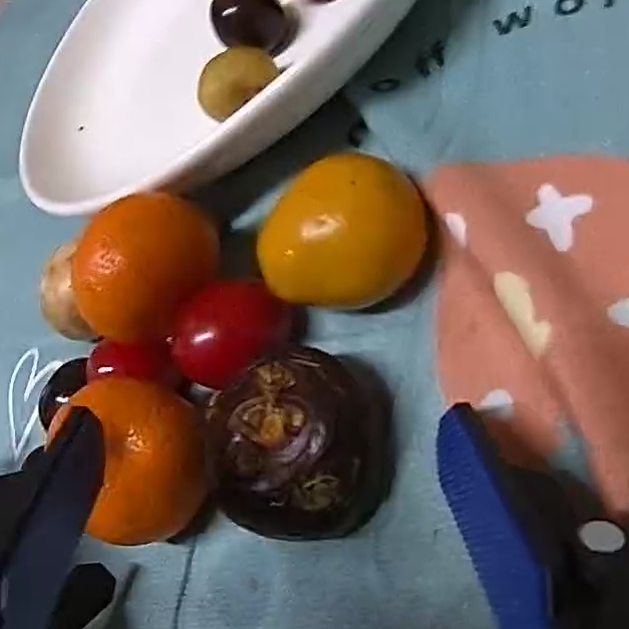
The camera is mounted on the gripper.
The dark mangosteen width? A rough figure will do.
Answer: 41 mm.
Work out how far the yellow fruit seen at (339, 229) is from the white oval plate seen at (119, 103). A rough figure will do.
Answer: 206 mm.
What width must the gripper clear to close on the yellow fruit? A rough figure will do.
Answer: 38 mm.
